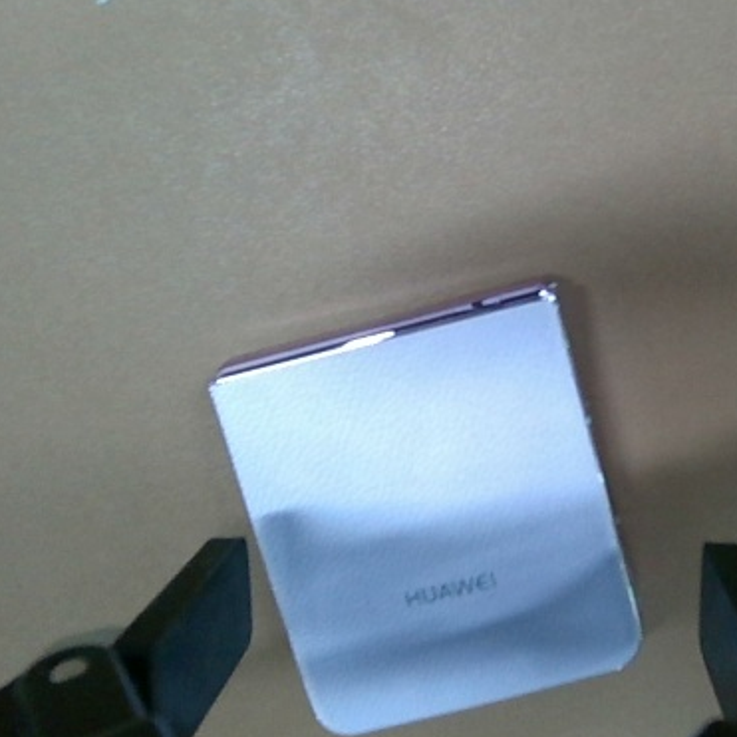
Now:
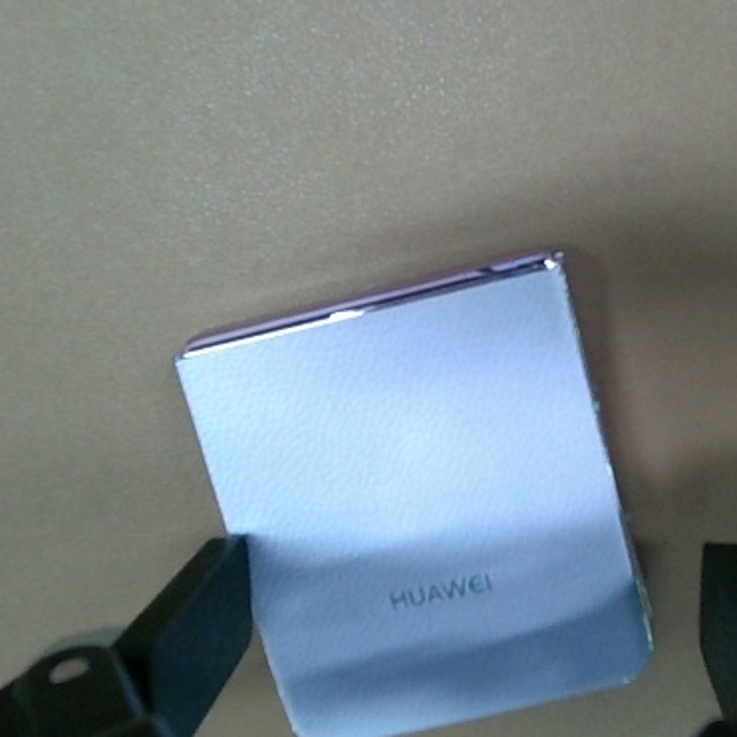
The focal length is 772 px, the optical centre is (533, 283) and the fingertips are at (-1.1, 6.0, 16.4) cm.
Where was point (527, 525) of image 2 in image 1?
[527, 528]
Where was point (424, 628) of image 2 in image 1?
[436, 623]
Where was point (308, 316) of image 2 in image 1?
[328, 344]
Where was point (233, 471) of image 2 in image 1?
[262, 484]
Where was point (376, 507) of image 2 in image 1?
[392, 514]
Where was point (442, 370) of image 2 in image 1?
[449, 391]
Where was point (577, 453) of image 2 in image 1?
[571, 464]
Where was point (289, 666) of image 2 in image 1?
[312, 661]
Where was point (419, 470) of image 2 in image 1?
[429, 481]
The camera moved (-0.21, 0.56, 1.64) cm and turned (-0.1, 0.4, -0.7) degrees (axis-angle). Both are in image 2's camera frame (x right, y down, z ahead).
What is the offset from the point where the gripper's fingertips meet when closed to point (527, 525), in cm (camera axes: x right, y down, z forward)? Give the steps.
Same point in image 1: (527, 528)
Lens distortion: small
Without the rotation = (527, 528) rotated by (0.1, -0.4, 0.7) degrees = (519, 526)
Shift in x = 519 - 527 = -8 px, too small to triangulate
Depth by eye ≈ 14.8 cm
Right of the camera = (x - centre x) × depth / focal length = (527 - 533) × 14.8 / 772 = -0.1 cm
Down from the camera = (y - centre y) × depth / focal length = (525 - 283) × 14.8 / 772 = 4.6 cm
From the fingertips = (right, down, depth) - fingertips = (-0.1, 4.6, 14.8) - (-1.1, 6.0, 16.4) = (1.0, -1.4, -1.6) cm
Between the fingers? maybe
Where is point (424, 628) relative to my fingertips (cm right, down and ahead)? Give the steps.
Same point in image 1: (436, 623)
Lens distortion: small
Without the rotation = (436, 623) rotated by (0.1, -0.4, 0.7) degrees = (426, 620)
Shift in y = 620 - 628 = -8 px, too small to triangulate
Depth by eye ≈ 15.1 cm
Right of the camera = (x - centre x) × depth / focal length = (424 - 533) × 15.1 / 772 = -2.1 cm
Down from the camera = (y - centre y) × depth / focal length = (628 - 283) × 15.1 / 772 = 6.7 cm
From the fingertips = (right, down, depth) - fingertips = (-2.1, 6.7, 15.1) - (-1.1, 6.0, 16.4) = (-1.0, 0.7, -1.3) cm
Between the fingers? yes
